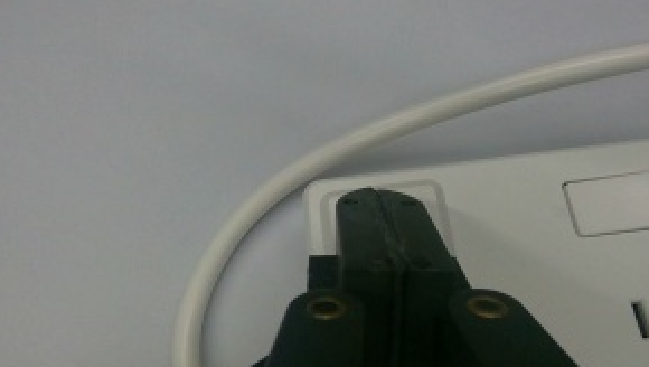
(1) What's the depth of the square rocker switch at (325, 204) in this frame in centimetres? Format: JSON
Solution: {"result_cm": 9.6}
(2) Which lies at the greater depth: the white power strip at (576, 260) or the spot at pixel (148, 347)? Format: JSON
Solution: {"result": "spot at pixel (148, 347)"}
(3) what's the real distance the white power strip at (576, 260) to the spot at pixel (303, 157)
(Unit: centimetres) Format: JSON
Solution: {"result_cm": 7.5}
(4) Range to the spot at pixel (27, 330) in centimetres? Format: JSON
Solution: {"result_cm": 13.7}
(5) What is the depth value of the spot at pixel (303, 157) in centimetres? Format: JSON
Solution: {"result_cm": 14.0}
(6) Compare the depth of the spot at pixel (39, 251) and the spot at pixel (1, 39); which is closer to the camera? Format: JSON
Solution: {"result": "spot at pixel (39, 251)"}
(7) What is the distance between the camera and the spot at pixel (289, 227) in centimetres? Format: JSON
Solution: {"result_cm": 14.2}
